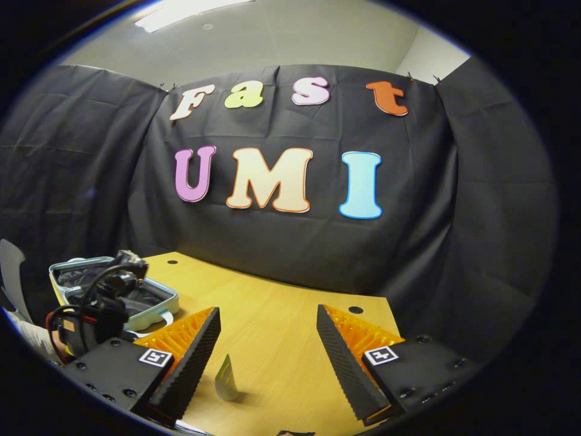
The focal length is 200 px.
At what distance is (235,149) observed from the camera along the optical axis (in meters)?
0.831

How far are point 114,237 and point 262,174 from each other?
0.998m

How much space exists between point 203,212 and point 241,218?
0.206 m

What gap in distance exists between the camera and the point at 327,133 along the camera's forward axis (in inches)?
30.08

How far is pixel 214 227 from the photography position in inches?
33.83

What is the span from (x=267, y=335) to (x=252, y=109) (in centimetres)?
106.7

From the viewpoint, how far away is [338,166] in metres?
0.757

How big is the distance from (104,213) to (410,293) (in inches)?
66.48

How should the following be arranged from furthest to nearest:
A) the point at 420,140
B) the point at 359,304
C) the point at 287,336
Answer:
the point at 420,140, the point at 359,304, the point at 287,336

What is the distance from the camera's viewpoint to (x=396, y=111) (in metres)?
0.694

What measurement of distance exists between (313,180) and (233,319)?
0.639 m

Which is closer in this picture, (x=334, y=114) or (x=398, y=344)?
(x=398, y=344)

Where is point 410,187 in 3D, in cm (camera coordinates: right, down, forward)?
(50.6, -14.7, 69.8)

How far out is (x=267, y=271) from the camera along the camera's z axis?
32.38 inches

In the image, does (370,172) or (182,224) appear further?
(182,224)

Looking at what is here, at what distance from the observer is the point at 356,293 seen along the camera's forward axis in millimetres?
759

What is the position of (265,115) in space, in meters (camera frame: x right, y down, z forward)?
(-0.107, -0.563, 0.817)

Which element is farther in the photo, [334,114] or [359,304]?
[334,114]

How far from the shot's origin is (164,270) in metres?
0.680

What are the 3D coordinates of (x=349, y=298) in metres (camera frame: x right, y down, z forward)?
(0.233, 0.341, 0.659)

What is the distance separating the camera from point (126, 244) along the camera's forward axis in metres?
0.900

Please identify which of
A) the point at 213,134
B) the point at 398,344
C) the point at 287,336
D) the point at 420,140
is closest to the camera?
the point at 398,344

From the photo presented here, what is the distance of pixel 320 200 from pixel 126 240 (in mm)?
1187
